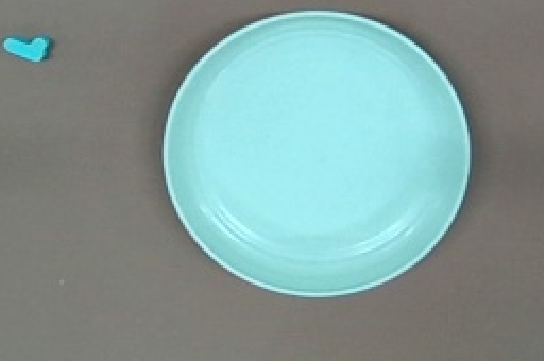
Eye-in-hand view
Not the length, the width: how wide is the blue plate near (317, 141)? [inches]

7.8 in

